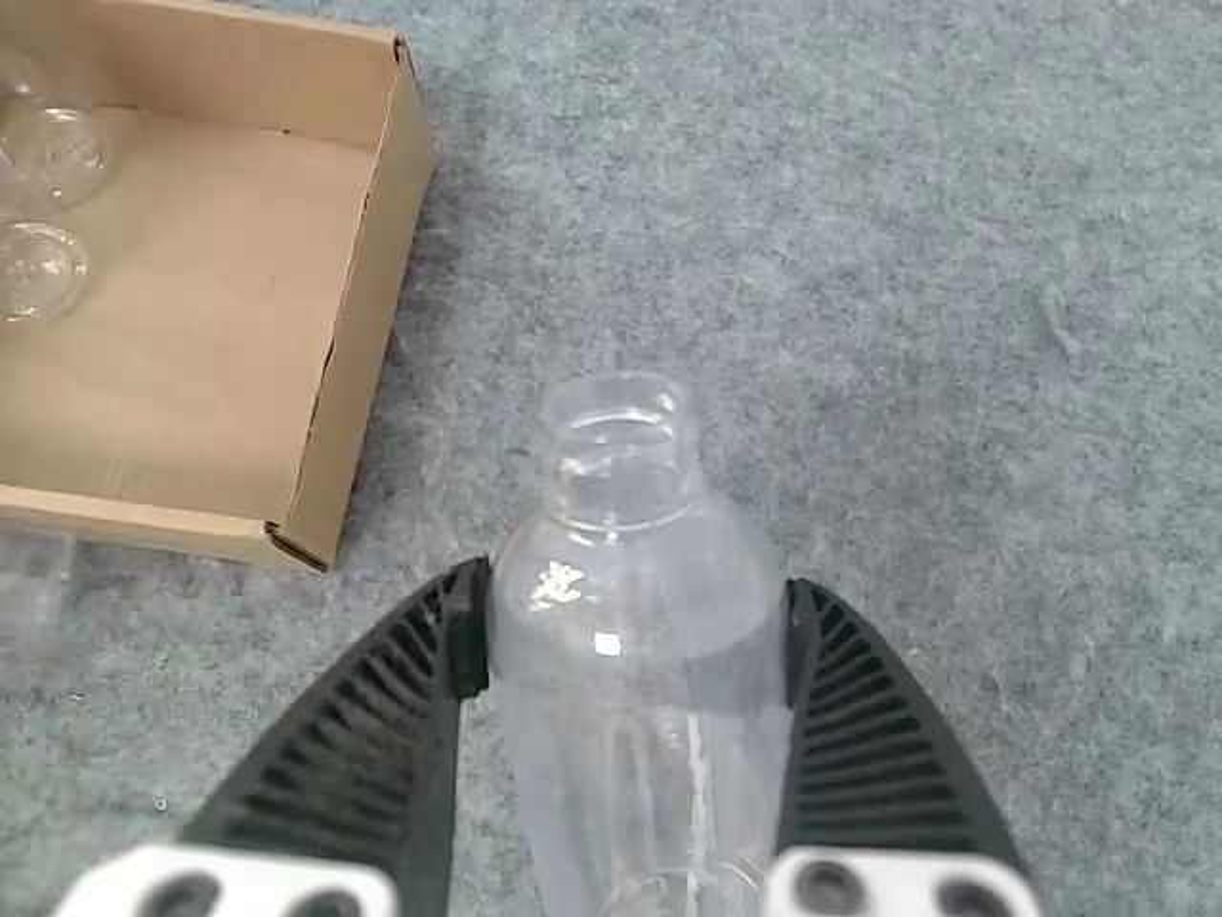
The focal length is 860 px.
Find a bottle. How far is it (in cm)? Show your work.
Pixel: (638, 621)
Opposite edges: (492, 652), (782, 640)
Apparent size = √((782 - 492)² + (652 - 640)²) = 290 px
True size ≈ 4.6 cm
Distance = focal length · true size / apparent size = 860 · 4.6 / 290 = 13.6 cm
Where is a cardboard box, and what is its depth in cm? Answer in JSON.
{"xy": [188, 411], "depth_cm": 27.6}
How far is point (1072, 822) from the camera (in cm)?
25.2
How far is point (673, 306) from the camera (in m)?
0.30
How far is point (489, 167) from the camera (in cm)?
31.4
